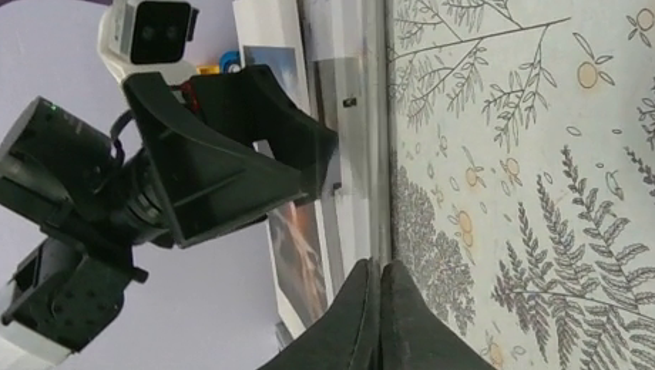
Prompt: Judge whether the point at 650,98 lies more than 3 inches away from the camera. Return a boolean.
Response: True

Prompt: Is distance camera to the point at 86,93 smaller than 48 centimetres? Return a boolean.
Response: False

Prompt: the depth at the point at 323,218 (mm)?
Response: Roughly 499 millimetres from the viewpoint.

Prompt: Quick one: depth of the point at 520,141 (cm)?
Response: 22.0 centimetres, roughly.

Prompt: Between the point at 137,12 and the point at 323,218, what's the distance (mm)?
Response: Best guess: 208 millimetres.

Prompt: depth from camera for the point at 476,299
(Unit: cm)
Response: Maybe 27.7 centimetres.

